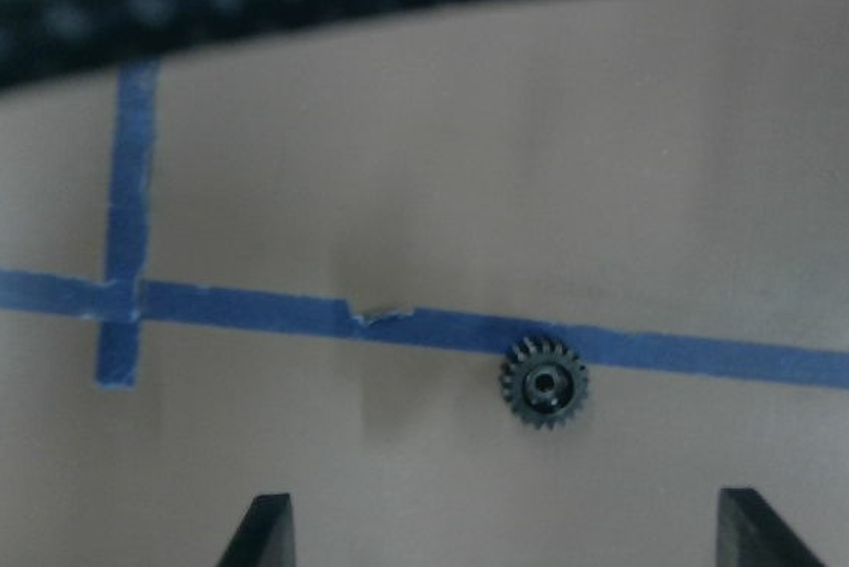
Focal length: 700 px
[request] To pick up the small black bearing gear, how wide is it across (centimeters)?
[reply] About 2 cm.
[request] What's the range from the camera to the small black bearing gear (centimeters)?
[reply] About 18 cm.
